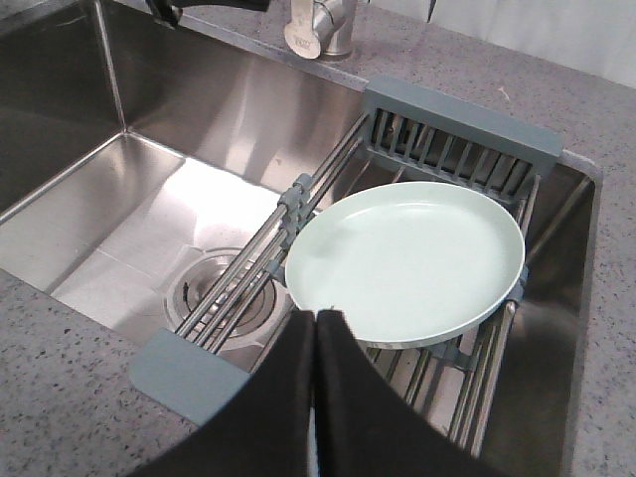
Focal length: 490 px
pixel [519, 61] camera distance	56.3 centimeters
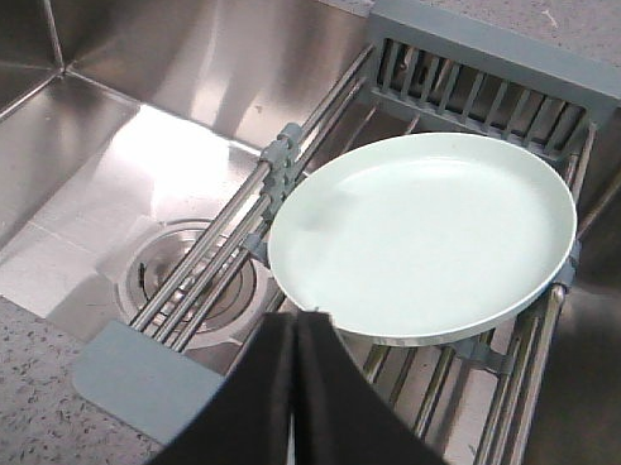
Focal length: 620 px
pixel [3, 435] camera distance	24.5 centimeters
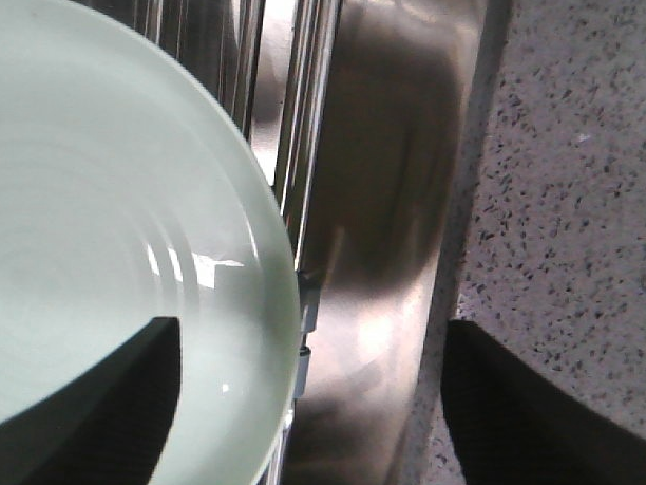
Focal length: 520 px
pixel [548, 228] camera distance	17.2 centimeters
